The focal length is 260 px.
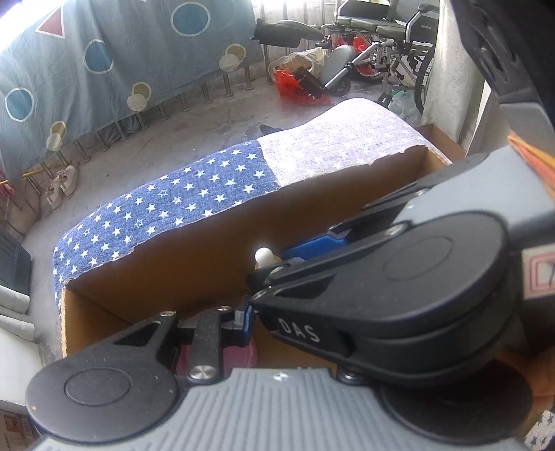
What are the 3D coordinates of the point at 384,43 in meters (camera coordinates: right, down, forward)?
(0.452, -0.817, 0.805)

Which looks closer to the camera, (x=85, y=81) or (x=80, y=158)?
(x=85, y=81)

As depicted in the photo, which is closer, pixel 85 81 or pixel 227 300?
pixel 227 300

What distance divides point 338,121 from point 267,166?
16.3 centimetres

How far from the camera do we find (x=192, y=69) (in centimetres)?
121.6

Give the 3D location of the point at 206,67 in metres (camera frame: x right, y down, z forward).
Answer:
(-0.431, -0.989, 1.246)

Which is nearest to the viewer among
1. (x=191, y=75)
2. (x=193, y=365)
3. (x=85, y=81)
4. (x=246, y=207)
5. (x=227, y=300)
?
(x=193, y=365)

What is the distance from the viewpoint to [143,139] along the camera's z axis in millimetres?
1318

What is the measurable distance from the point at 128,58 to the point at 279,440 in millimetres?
1586

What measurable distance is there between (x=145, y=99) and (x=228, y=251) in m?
1.508

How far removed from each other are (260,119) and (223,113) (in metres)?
0.252

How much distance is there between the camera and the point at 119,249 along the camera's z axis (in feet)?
0.910

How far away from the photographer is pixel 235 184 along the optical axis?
31.9cm

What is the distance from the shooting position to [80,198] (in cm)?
111.5

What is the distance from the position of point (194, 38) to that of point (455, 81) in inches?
51.85

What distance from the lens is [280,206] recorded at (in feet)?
0.563

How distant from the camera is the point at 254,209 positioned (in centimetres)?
16.5

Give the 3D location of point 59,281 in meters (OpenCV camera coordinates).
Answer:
(-0.313, 0.067, 0.263)

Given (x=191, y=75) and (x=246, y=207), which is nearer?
(x=246, y=207)

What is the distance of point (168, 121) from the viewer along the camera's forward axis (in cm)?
139.5

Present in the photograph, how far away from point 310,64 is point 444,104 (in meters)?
0.787

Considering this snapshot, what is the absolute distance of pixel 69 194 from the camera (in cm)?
113.9

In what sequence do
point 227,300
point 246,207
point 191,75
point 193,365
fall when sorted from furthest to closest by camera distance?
point 191,75 → point 227,300 → point 246,207 → point 193,365
